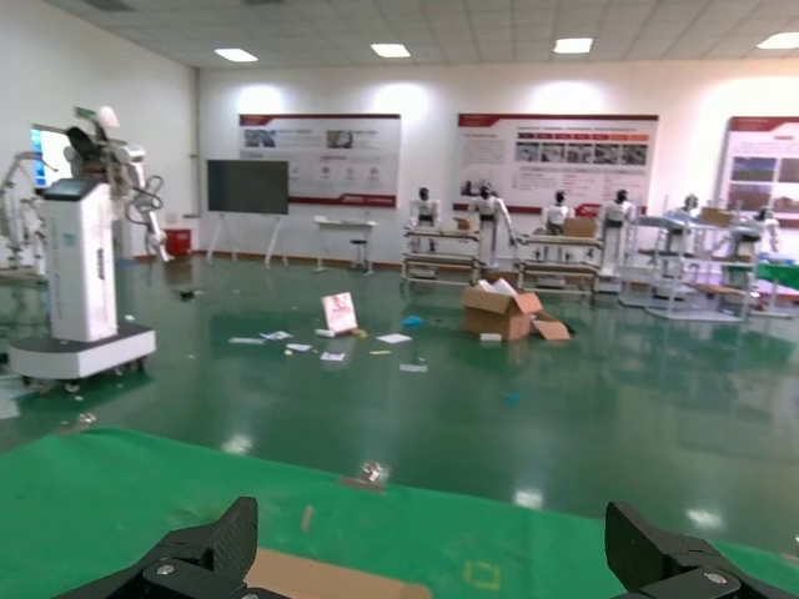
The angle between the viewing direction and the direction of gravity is 82°.
